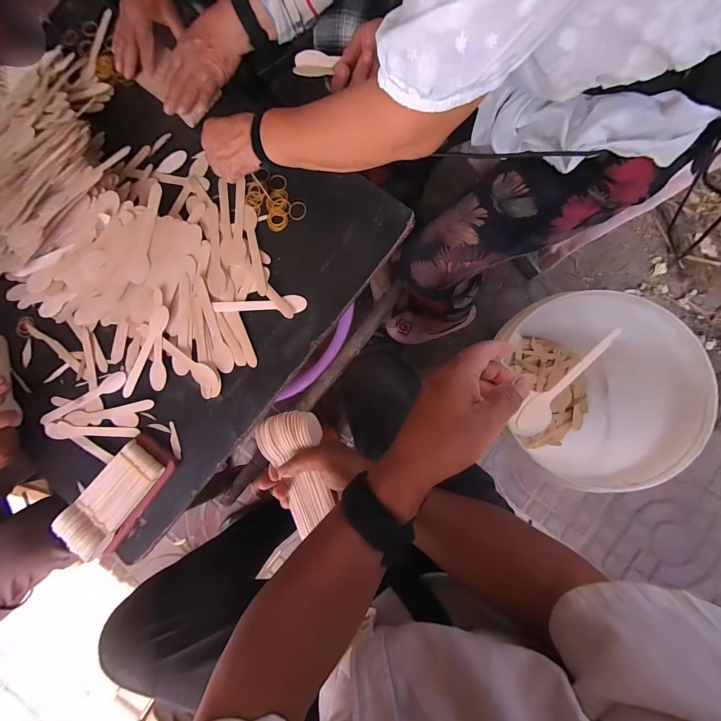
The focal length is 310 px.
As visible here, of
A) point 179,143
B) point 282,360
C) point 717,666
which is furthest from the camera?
point 179,143

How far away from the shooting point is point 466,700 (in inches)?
8.18

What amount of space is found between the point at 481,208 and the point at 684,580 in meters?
1.040

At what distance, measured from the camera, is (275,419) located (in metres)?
0.366

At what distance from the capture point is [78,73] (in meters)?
0.603

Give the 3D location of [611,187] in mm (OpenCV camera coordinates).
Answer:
(343, -237, 421)

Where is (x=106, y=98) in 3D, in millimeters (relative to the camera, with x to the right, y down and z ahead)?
(-464, -479, 564)

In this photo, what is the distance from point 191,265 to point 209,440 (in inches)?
10.93

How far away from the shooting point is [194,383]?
19.05 inches

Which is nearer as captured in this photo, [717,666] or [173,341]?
[717,666]

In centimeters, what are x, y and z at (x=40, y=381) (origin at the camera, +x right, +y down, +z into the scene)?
(-55.9, 3.7, 53.9)

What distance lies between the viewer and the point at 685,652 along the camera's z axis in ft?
0.606

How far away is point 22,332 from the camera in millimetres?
542

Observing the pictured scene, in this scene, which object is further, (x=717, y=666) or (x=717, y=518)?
(x=717, y=518)

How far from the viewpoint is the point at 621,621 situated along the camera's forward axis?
21.1 centimetres

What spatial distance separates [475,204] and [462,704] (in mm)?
519

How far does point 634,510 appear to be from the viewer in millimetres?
779

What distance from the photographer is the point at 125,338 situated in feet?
1.659

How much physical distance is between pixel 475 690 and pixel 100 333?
665mm

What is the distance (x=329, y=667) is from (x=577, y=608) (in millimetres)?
198

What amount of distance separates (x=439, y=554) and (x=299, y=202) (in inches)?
20.55

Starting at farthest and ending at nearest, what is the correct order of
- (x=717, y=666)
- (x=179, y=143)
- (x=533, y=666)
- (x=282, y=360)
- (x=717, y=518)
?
(x=717, y=518) > (x=179, y=143) > (x=282, y=360) > (x=533, y=666) > (x=717, y=666)
